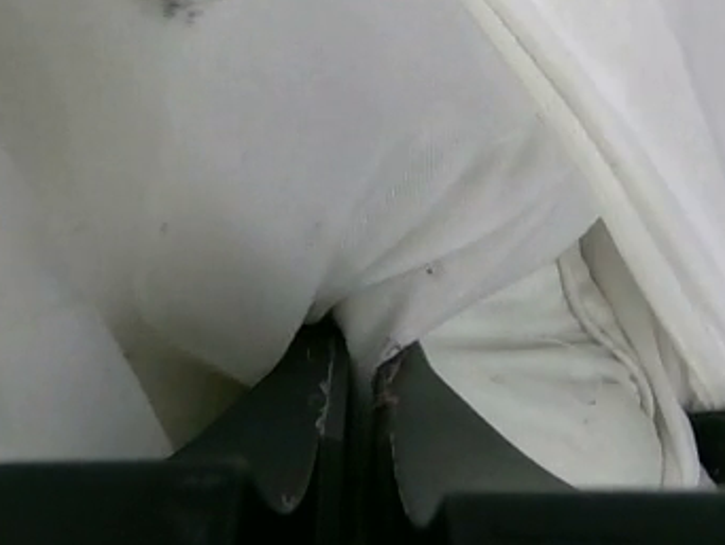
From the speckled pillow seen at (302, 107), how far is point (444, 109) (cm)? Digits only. 2.5
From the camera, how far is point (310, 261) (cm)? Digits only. 13.8
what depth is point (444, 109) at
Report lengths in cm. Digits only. 14.2
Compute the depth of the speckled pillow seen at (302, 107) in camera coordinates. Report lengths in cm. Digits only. 13.7
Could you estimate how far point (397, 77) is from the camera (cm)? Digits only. 14.0
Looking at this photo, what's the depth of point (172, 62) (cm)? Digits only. 13.7
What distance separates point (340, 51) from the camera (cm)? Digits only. 13.8
